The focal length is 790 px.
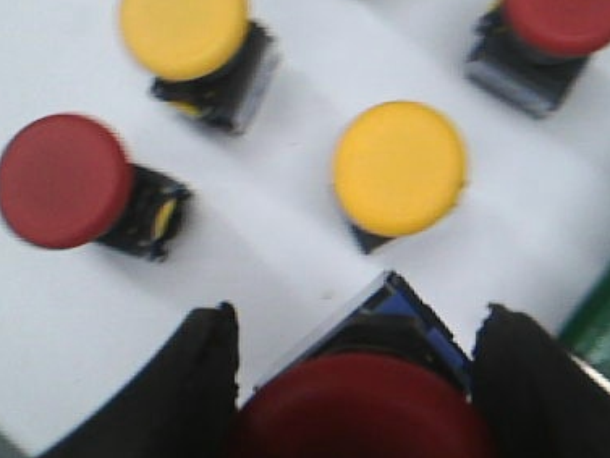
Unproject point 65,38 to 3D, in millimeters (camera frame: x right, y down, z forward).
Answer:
(-92, -74, 311)

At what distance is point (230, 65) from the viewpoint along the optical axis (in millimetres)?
254

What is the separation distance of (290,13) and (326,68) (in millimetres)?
26

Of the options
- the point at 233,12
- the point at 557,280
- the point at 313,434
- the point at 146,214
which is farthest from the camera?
the point at 557,280

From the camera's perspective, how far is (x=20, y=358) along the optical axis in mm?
300

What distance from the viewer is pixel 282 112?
0.300 meters

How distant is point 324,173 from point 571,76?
3.76 inches

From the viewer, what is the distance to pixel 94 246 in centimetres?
30.2

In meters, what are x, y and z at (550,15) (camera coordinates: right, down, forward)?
(0.069, -0.060, 0.217)

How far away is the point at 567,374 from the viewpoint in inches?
4.00

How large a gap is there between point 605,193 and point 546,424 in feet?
0.689

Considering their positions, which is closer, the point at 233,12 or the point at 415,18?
the point at 233,12

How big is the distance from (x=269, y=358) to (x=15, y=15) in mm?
165

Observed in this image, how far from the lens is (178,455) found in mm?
95

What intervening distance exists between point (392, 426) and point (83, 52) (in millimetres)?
248

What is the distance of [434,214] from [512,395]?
11.1 cm

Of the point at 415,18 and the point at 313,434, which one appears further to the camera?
the point at 415,18

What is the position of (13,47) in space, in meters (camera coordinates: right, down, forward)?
(-0.112, -0.070, 0.313)

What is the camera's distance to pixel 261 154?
29.9cm

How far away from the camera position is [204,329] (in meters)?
0.118

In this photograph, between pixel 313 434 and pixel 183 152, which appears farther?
pixel 183 152

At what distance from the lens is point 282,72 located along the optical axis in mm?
302

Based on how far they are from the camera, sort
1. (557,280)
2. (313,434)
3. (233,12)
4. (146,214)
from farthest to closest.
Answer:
(557,280), (146,214), (233,12), (313,434)
